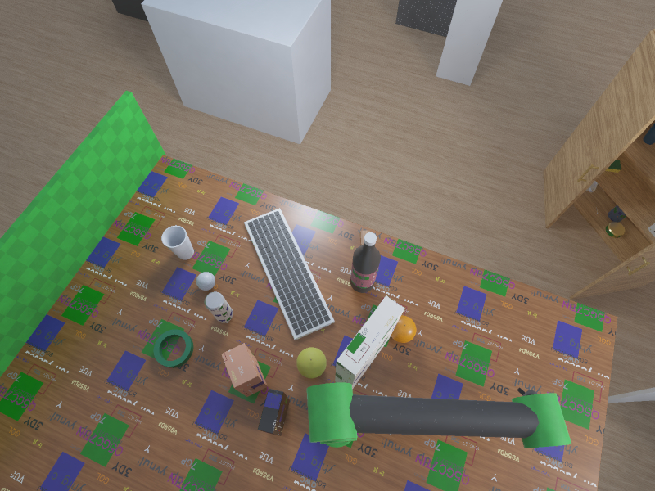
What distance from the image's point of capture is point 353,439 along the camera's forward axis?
991 mm

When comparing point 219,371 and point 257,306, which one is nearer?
point 219,371

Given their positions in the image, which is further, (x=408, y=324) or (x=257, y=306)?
(x=257, y=306)

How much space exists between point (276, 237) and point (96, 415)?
71.2cm

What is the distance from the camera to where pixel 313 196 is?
2.385 metres

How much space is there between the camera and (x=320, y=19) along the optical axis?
2.153 m

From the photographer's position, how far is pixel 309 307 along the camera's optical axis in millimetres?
1269

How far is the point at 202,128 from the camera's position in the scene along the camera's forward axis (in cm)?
261.1

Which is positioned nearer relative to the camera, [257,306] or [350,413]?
[350,413]

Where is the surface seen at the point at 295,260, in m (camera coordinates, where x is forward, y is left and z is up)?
(1.337, 0.103, -0.048)

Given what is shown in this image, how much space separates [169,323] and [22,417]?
17.47 inches

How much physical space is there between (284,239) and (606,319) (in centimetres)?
101.1

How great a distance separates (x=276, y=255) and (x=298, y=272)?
0.307 ft

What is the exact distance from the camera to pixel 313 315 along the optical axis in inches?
49.50

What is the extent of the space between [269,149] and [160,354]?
1604 millimetres

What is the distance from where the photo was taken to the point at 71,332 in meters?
1.255

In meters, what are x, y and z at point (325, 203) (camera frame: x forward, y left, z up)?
(2.365, 0.011, 0.237)

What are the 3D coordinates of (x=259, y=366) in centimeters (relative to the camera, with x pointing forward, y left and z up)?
(120.4, 19.5, -34.5)

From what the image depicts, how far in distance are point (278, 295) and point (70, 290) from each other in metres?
0.655

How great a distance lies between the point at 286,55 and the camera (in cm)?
198.7

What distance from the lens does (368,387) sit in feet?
3.879
